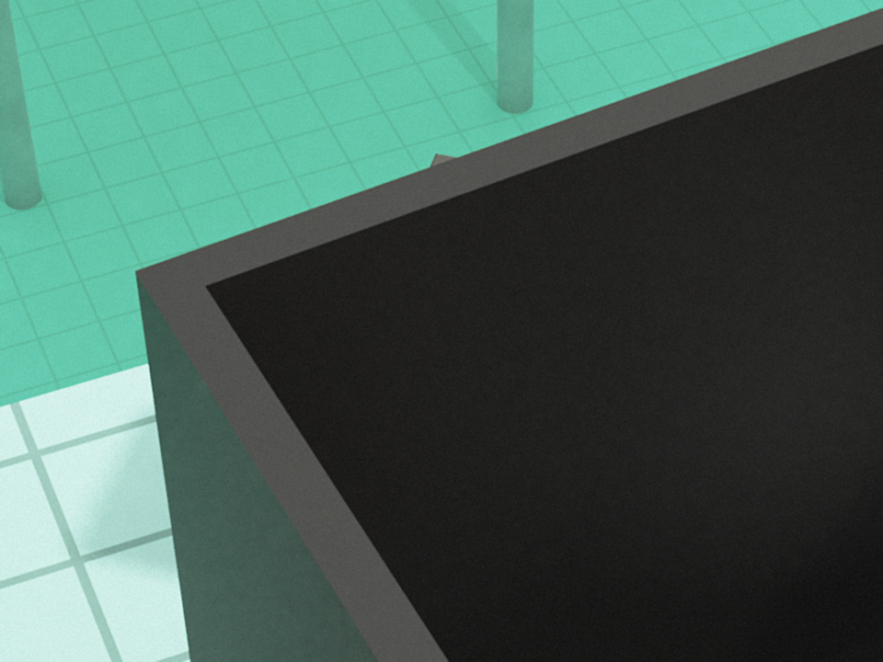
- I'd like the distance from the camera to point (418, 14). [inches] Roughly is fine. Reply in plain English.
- Point (418, 14) appears at a camera distance of 81 inches.
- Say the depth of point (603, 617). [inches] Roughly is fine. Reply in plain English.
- The depth at point (603, 617) is 25 inches.
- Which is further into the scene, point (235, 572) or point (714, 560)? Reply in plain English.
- When point (235, 572) and point (714, 560) are compared by camera distance, the farther is point (714, 560).
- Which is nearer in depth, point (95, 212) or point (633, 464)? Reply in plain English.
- Of the two, point (95, 212) and point (633, 464), the one nearest the camera is point (633, 464).
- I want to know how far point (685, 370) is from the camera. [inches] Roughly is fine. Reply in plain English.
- The z-distance from the camera to point (685, 370) is 23 inches.
